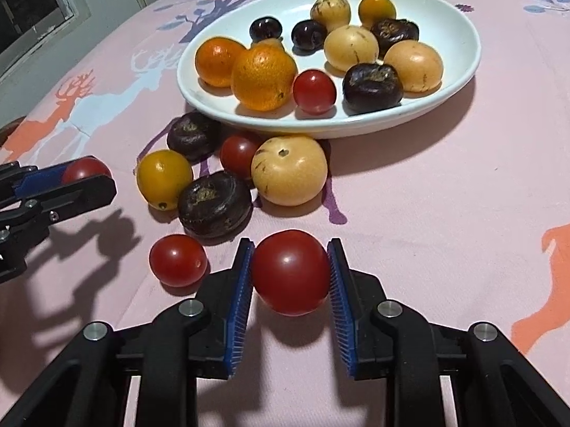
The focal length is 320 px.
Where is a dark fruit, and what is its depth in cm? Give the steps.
Position in the image: (372, 85)
Endpoints: (342, 91), (401, 82)
Span in pixels = √((401 - 342)² + (91 - 82)²) = 60 px
Physical span ≈ 3.9 cm
Distance = focal length · physical span / span in pixels = 320 · 3.9 / 60 = 20.8 cm
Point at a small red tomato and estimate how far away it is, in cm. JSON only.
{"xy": [178, 257], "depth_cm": 14.6}
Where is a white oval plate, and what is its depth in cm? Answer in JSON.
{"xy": [444, 27], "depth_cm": 24.9}
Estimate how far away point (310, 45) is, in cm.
26.9
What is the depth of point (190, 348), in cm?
6.6
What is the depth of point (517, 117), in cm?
18.9
